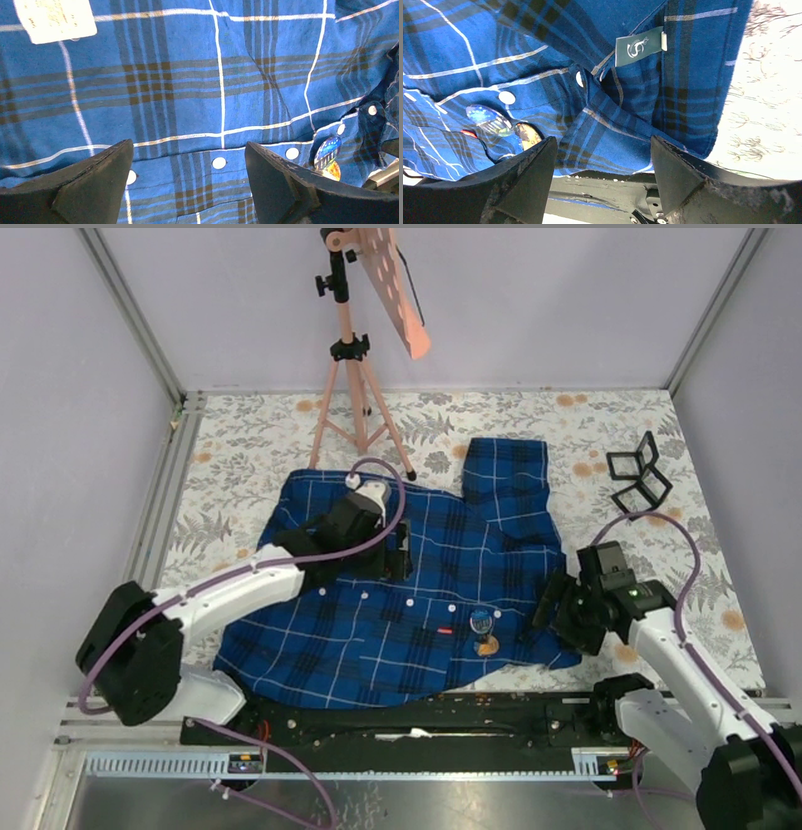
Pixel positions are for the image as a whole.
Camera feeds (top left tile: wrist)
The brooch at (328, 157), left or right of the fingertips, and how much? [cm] right 15.9
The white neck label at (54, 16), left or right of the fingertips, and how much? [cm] left 9.7
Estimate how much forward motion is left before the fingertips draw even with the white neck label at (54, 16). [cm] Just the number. 7.8
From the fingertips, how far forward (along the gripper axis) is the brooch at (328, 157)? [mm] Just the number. 45
